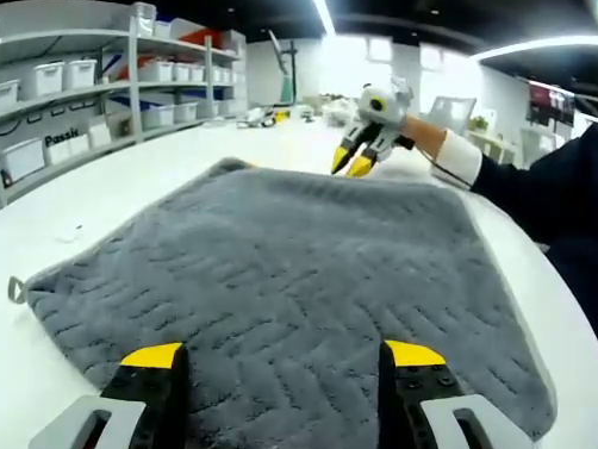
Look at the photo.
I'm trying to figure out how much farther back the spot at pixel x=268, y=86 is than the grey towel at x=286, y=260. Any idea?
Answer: About 4.99m.
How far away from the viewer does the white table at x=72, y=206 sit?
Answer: About 0.30m.
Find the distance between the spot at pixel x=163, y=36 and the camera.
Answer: About 1.99m.
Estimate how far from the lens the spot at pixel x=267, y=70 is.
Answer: About 5.06m.
